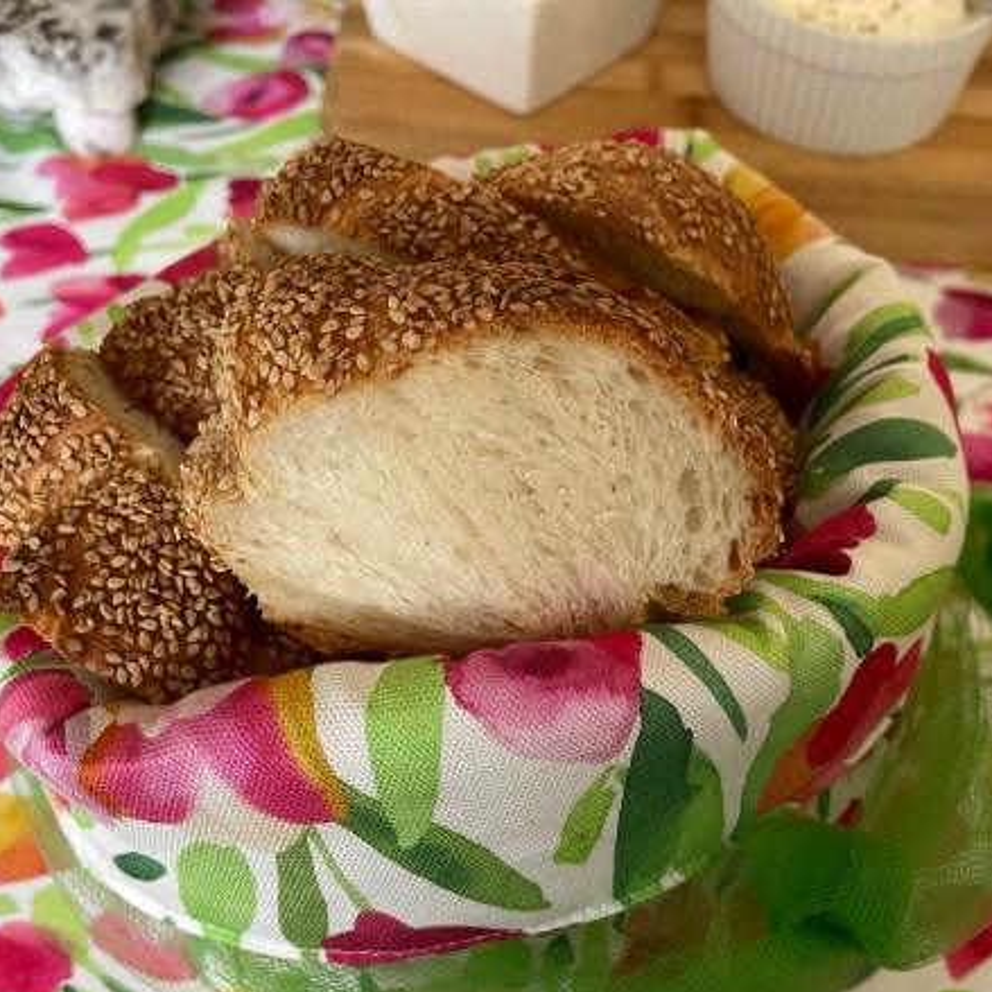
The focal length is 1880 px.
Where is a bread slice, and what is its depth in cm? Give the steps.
Position in the image: (473, 462)
Opposite edges: (202, 434), (776, 493)
Apparent size = √((776 − 202)² + (493 − 434)²) = 577 px
Physical size ≈ 12.0 cm
Distance from the camera = focal length × physical size ÷ apparent size = 1880 × 12.0 ÷ 577 = 39.1 cm
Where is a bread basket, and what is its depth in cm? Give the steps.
Position in the image: (545, 773)
Opposite edges: (75, 900), (934, 638)
Apparent size = √((934 − 75)² + (900 − 638)²) = 898 px
Physical size ≈ 19.1 cm
Distance from the camera = focal length × physical size ÷ apparent size = 1880 × 19.1 ÷ 898 = 40.0 cm
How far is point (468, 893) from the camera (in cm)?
39.0
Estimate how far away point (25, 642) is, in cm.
39.2
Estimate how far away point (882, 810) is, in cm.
45.3
